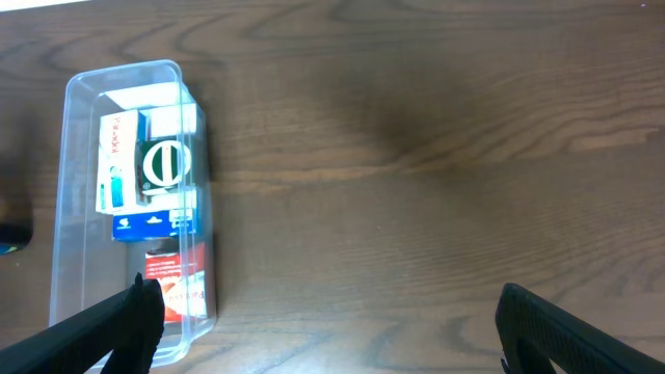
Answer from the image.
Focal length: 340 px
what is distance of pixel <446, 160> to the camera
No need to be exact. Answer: 0.44 meters
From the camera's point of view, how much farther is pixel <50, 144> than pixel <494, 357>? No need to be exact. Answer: 0.09 meters
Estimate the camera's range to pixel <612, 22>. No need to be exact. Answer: 0.48 meters
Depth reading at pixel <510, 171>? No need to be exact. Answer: 0.43 meters
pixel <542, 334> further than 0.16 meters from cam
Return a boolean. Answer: false
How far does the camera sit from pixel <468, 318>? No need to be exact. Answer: 0.39 meters
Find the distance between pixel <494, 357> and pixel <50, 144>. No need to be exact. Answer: 0.64 meters
